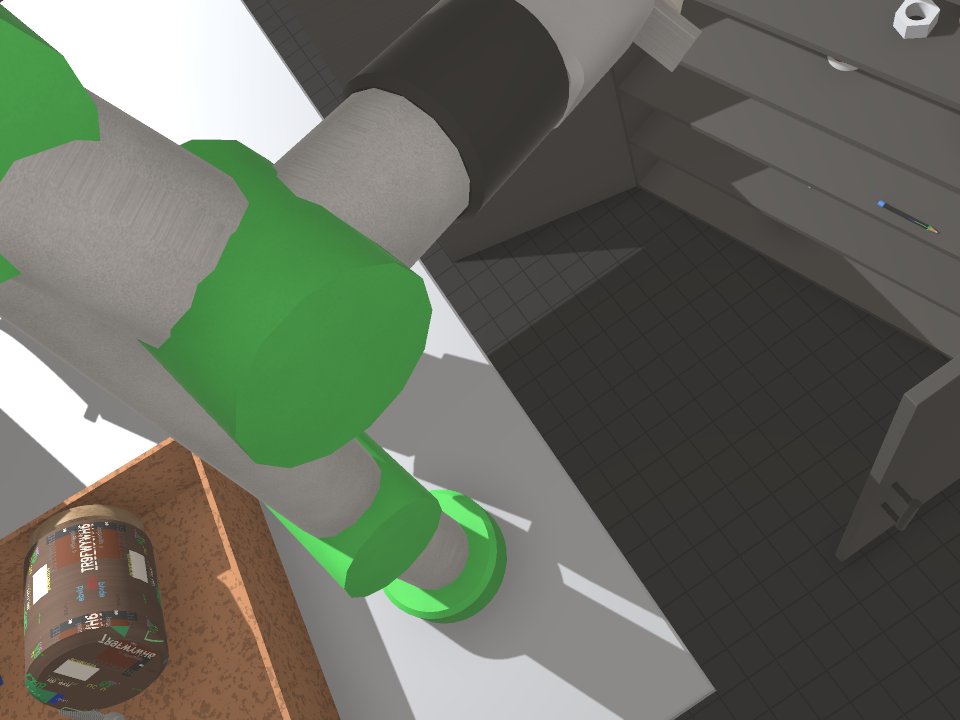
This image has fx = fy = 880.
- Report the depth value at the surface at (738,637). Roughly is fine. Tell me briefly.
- The surface at (738,637) sits about 1321 millimetres away.
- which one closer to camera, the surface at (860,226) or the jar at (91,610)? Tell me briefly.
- The nearer one is the jar at (91,610).
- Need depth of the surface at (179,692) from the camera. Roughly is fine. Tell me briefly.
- Approximately 650 millimetres.
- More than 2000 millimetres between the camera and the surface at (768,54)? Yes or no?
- No
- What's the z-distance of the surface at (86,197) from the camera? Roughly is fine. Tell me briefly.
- Estimated at 207 millimetres.
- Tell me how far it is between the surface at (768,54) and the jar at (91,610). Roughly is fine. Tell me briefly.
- Somewhere around 1055 millimetres.
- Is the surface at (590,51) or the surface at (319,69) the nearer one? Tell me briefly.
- the surface at (590,51)
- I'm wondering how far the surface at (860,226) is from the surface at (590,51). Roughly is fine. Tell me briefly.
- 1187 millimetres or so.
